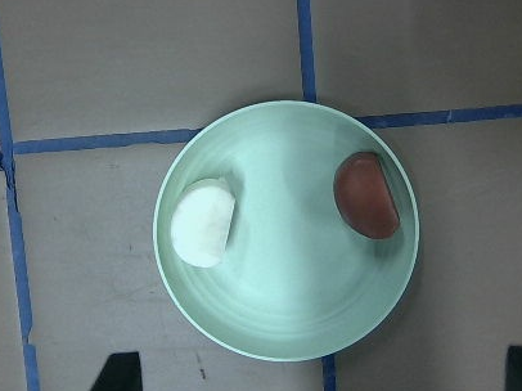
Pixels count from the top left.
Prompt: Does the pale green plate have a width larger than 30 centimeters? Yes or no?
Response: no

Prompt: So how far away from us is the pale green plate in this picture? I need it in cm.
Response: 47.6

